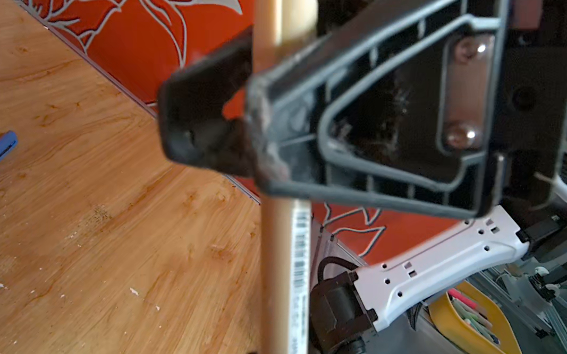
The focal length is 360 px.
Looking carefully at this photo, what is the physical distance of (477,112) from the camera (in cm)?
9.8

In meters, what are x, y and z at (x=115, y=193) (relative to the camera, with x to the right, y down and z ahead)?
(-0.236, 0.022, 0.501)

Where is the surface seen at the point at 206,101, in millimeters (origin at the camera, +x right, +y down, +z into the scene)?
(-16, -15, 73)

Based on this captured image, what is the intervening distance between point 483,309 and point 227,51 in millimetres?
1032

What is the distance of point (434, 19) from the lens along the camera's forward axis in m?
0.082

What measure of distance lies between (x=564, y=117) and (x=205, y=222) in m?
0.523

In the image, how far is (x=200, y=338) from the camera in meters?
0.440

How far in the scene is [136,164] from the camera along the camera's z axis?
0.563 m

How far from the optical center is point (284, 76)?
2.37 inches

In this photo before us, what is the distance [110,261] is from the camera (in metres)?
0.432

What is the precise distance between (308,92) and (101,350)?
39.9 cm

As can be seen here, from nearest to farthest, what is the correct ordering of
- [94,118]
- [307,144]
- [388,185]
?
[307,144] < [388,185] < [94,118]

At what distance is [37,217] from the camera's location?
0.411m

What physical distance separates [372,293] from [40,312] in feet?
1.141

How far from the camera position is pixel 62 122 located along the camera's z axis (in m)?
0.523

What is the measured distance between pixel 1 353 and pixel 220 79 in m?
0.373

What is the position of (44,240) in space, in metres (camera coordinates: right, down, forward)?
(-0.267, 0.066, 0.400)

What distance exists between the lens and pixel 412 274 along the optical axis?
1.361ft

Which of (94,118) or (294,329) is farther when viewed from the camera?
(94,118)

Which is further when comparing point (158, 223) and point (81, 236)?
point (158, 223)

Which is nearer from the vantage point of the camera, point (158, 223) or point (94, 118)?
point (158, 223)

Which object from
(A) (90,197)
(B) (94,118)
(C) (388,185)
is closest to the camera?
(C) (388,185)
